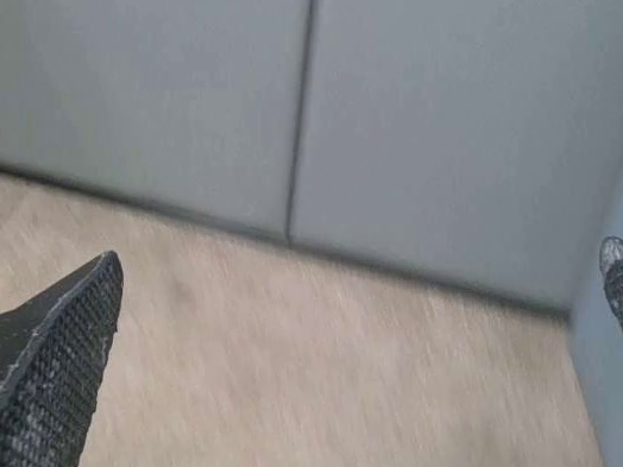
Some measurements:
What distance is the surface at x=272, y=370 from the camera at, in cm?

about 69.8 cm

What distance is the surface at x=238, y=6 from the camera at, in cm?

about 73.3 cm

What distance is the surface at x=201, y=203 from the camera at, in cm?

about 87.9 cm

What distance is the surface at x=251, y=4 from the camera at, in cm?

about 72.8 cm

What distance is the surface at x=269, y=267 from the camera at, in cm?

about 85.1 cm

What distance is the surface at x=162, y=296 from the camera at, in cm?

about 76.6 cm

